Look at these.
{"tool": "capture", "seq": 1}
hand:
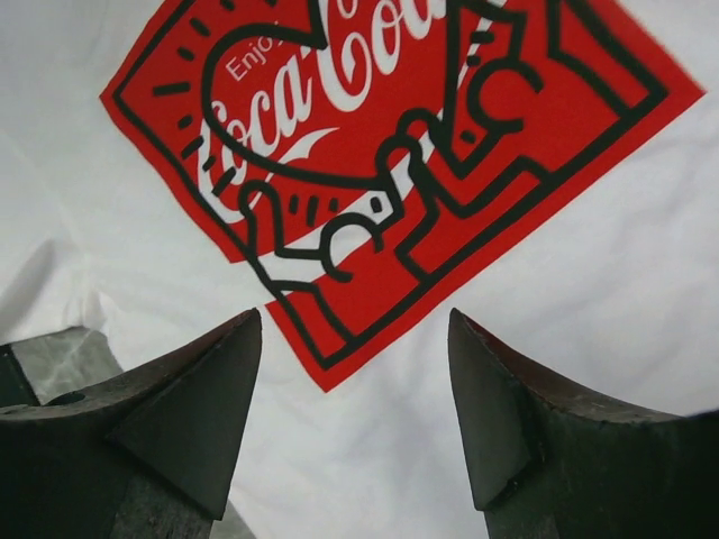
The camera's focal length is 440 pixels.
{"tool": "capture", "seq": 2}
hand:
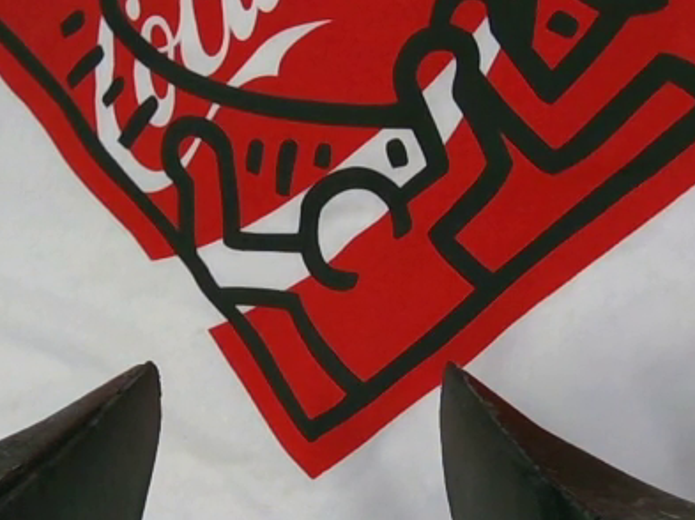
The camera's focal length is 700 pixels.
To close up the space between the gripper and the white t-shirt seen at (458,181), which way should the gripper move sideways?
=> right
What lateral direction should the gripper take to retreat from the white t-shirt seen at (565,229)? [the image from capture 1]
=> left
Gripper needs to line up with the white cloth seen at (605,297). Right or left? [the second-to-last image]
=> right
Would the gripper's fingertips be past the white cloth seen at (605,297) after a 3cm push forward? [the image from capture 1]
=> no
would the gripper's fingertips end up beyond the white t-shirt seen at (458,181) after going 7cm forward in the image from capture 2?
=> no
